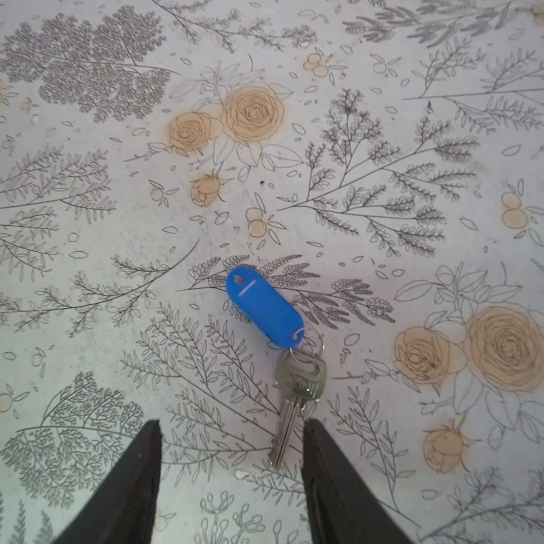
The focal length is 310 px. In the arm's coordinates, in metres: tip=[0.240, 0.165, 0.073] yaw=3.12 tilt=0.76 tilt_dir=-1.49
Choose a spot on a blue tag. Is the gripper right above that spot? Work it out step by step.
Blue tag: pixel (269, 310)
Spot straight below the gripper: (241, 408)
Gap right in the picture ≈ 0.015 m
Gap up in the picture ≈ 0.044 m
Picture right, in the arm's axes = (cos(yaw), sin(yaw)) = (cos(3.12), sin(3.12)) = (-1.000, 0.022)
Picture up, in the arm's axes = (-sin(yaw), cos(yaw)) = (-0.022, -1.000)
Move = gap right · picture right + gap up · picture up = 0.015 · (-1.000, 0.022) + 0.044 · (-0.022, -1.000) = (-0.016, -0.044) m
Goal = tip + move = (0.240, 0.165) + (-0.016, -0.044) = (0.224, 0.121) m
Length of the move = √((-0.016)² + (-0.044)²) = 0.047 m
Lined up (within 0.02 m)? 0.047 ≥ 0.02, so no
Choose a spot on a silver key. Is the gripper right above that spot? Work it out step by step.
Silver key: pixel (299, 375)
Spot straight below the gripper: (241, 408)
Gap right in the picture ≈ 0.030 m
Gap up in the picture ≈ 0.016 m
Picture right, in the arm's axes = (cos(yaw), sin(yaw)) = (cos(3.12), sin(3.12)) = (-1.000, 0.022)
Picture up, in the arm's axes = (-sin(yaw), cos(yaw)) = (-0.022, -1.000)
Move = gap right · picture right + gap up · picture up = 0.030 · (-1.000, 0.022) + 0.016 · (-0.022, -1.000) = (-0.030, -0.015) m
Goal = tip + move = (0.240, 0.165) + (-0.030, -0.015) = (0.210, 0.150) m
Length of the move = √((-0.030)² + (-0.015)²) = 0.034 m
Lined up (within 0.02 m)? 0.034 ≥ 0.02, so no
